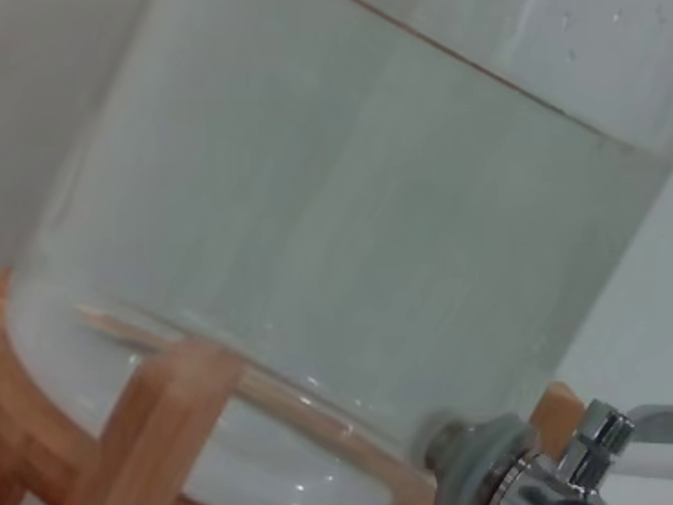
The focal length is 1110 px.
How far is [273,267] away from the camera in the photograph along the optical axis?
267 millimetres

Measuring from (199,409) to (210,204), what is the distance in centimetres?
6.3

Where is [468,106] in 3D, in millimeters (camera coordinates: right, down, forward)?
(29, -32, 243)

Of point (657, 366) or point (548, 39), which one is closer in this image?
point (548, 39)

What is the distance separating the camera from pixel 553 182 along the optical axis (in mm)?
254

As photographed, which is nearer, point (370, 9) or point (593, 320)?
point (370, 9)

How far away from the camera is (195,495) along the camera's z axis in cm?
25.3

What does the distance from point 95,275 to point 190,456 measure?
0.074 meters

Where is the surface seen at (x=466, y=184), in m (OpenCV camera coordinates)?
(0.030, -0.016, 0.252)

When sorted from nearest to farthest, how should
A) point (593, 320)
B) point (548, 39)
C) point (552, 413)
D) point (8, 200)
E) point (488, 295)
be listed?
1. point (548, 39)
2. point (488, 295)
3. point (552, 413)
4. point (8, 200)
5. point (593, 320)

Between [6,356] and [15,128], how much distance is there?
0.460 ft

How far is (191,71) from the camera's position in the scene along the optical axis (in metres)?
0.260

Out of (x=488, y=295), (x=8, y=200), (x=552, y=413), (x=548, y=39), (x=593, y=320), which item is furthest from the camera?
(x=593, y=320)

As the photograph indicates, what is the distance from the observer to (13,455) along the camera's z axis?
0.823 feet

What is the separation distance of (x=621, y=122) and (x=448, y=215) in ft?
0.146

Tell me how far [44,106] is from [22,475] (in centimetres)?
17.8

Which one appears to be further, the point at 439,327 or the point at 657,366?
the point at 657,366

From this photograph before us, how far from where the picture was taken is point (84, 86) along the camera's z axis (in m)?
0.399

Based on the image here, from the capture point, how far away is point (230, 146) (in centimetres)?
26.0

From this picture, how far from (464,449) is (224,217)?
0.269ft

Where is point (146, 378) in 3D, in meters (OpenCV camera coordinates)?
(-0.036, 0.024, 0.214)

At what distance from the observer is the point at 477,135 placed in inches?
9.69

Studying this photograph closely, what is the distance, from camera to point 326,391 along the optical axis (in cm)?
27.7
